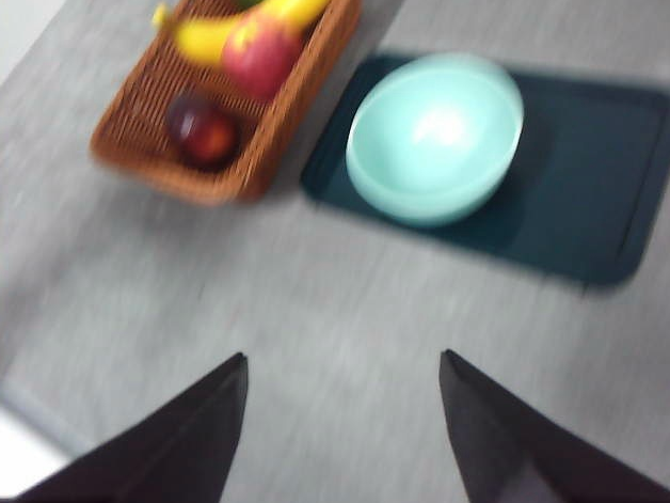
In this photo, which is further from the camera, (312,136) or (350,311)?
(312,136)

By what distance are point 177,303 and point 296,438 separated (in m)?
0.16

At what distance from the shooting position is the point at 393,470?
314 millimetres

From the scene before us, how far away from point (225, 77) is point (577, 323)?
0.40 meters

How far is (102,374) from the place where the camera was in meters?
0.42

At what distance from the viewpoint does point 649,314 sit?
0.30m

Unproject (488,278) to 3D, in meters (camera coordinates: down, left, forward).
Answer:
(0.019, -0.110, 0.343)

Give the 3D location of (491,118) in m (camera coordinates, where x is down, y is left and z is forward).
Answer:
(-0.098, -0.115, 0.353)

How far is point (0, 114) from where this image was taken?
65.3 centimetres

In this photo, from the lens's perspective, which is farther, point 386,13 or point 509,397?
point 386,13

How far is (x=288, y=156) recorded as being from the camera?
0.45 metres

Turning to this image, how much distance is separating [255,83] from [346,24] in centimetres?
10.7

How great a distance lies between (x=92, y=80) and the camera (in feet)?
2.01

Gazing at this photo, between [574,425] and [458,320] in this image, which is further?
[458,320]

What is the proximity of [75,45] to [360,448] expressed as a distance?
2.128 feet

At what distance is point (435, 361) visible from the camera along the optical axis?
0.33 m

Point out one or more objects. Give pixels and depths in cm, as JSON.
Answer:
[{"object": "plum", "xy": [204, 131], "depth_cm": 42.1}, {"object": "bowl", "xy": [435, 136], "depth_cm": 38.9}, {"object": "basket", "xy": [258, 136], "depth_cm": 38.7}]

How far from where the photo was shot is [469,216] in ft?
1.20
